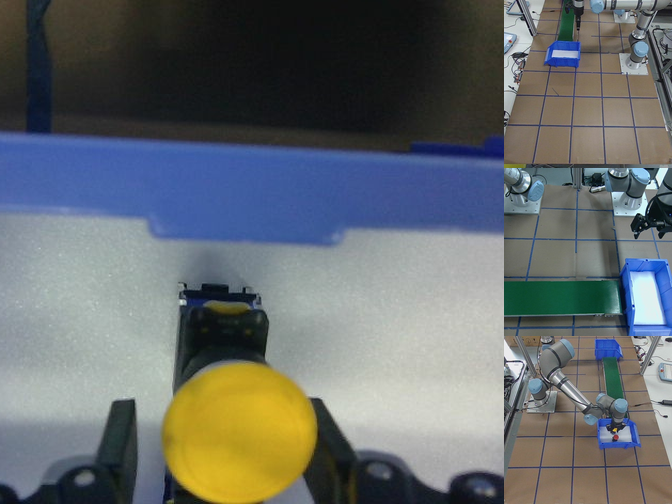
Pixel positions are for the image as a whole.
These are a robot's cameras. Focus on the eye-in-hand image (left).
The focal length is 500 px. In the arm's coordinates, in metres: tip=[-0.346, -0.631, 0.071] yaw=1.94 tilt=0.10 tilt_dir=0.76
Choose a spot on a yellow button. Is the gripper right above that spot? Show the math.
Yellow button: pixel (239, 434)
Where the gripper would land: (216, 426)
Error right in the image ≈ 0.003 m
Error up in the image ≈ 0.018 m
Image right, in the arm's axes = (cos(yaw), sin(yaw)) = (cos(1.94), sin(1.94)) = (-0.361, 0.933)
Image up, in the arm's axes = (-sin(yaw), cos(yaw)) = (-0.933, -0.361)
Move = error right × image right + error up × image up = 0.003 × (-0.361, 0.933) + 0.018 × (-0.933, -0.361) = (-0.018, -0.004) m
Target = tip + move = (-0.346, -0.631) + (-0.018, -0.004) = (-0.364, -0.635) m
Length of the move = √((-0.018)² + (-0.004)²) = 0.018 m
Lined up (within 0.02 m)? 0.018 < 0.02, so yes
